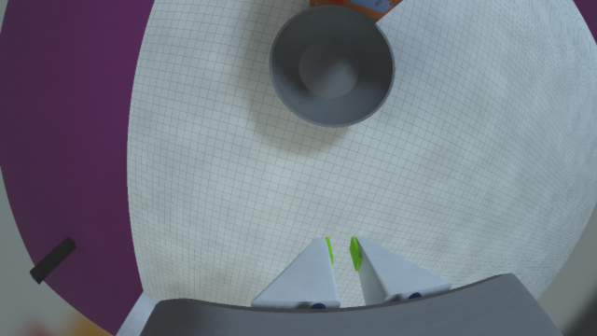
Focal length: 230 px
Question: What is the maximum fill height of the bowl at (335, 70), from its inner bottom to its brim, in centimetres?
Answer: 3.7cm

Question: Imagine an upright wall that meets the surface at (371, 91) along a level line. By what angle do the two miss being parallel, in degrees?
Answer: 34 degrees

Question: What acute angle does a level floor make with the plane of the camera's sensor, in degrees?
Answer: 19 degrees

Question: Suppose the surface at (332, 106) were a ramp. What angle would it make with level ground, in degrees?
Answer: 53 degrees

